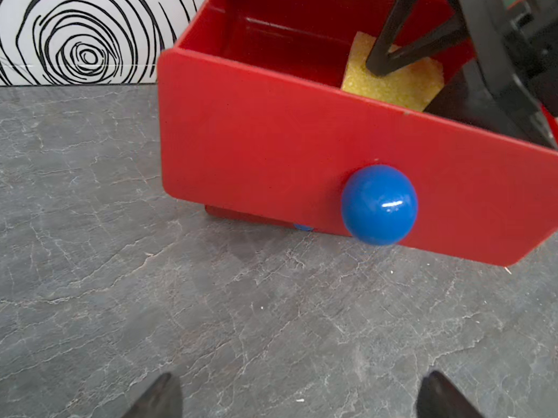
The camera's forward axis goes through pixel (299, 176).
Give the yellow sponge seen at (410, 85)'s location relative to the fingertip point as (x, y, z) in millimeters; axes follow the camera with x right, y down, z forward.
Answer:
[78, -114, 154]
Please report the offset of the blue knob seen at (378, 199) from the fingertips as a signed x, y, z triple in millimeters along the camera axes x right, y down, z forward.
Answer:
[31, -44, 45]
